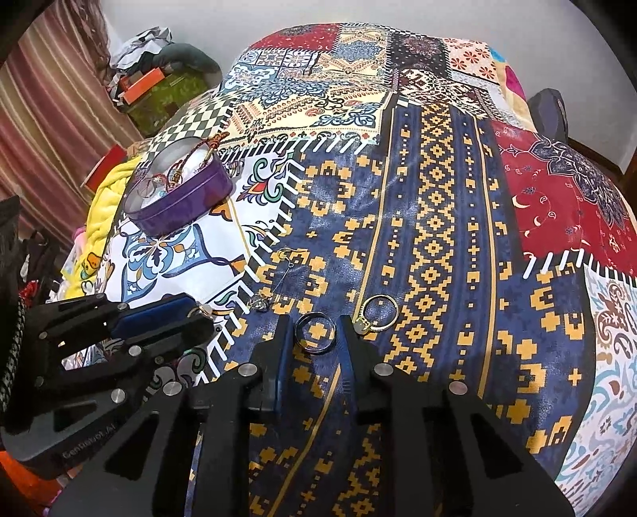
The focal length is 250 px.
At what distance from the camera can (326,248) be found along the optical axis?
0.479 feet

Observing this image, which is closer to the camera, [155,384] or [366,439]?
[366,439]

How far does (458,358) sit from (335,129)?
167 mm

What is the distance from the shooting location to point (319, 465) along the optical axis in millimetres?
81

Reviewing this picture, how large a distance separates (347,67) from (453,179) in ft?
1.490

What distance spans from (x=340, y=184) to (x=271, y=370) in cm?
12.7

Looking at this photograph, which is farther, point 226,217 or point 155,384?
point 226,217

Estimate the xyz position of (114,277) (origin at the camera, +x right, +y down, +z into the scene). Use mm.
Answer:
(-172, 13, 165)

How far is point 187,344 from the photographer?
115 mm

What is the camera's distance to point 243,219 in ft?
0.573

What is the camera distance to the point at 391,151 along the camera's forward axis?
15.3 cm

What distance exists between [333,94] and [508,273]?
0.696 feet

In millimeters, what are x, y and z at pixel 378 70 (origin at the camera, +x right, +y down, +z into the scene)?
(146, -411, 390)

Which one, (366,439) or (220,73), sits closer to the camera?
(366,439)

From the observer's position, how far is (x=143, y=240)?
0.626 feet

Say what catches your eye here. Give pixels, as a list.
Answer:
- dark ring (315, 333)
- stone ring (378, 314)

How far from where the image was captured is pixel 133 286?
0.161 m

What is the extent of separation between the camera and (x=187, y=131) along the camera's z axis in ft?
0.822
